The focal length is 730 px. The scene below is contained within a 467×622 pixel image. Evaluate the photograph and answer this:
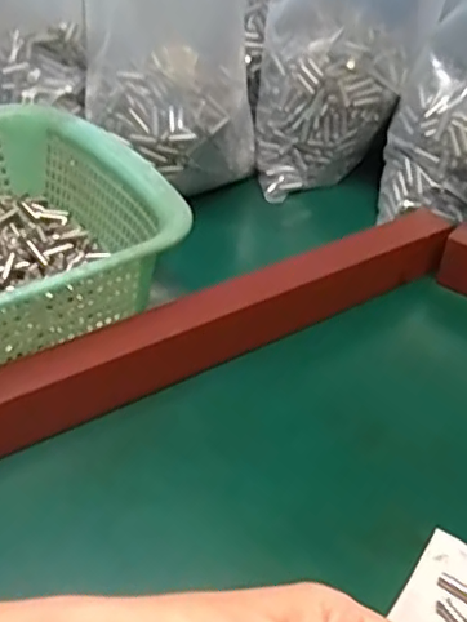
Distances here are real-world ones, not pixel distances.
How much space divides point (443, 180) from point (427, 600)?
0.307 m

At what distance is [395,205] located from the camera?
548mm

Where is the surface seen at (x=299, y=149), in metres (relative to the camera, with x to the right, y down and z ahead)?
(0.051, -0.124, 0.572)

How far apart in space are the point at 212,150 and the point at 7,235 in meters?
0.159

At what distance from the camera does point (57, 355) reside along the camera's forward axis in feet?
1.224

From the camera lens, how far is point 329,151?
57.2 cm

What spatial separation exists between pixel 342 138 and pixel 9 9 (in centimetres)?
26.7

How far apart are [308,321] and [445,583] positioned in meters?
0.191

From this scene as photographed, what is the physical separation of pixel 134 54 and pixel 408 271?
0.254 meters

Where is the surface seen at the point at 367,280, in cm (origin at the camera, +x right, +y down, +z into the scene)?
(8.7, -1.9, 47.9)

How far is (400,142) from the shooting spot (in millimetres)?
540

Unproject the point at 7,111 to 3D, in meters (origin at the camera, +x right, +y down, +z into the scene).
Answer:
(-0.158, -0.138, 0.517)

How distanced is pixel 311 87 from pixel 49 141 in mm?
195

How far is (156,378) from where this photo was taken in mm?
411

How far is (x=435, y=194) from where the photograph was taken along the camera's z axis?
0.528 metres

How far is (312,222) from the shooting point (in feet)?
1.929

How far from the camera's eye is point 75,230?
510mm

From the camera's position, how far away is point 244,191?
601mm
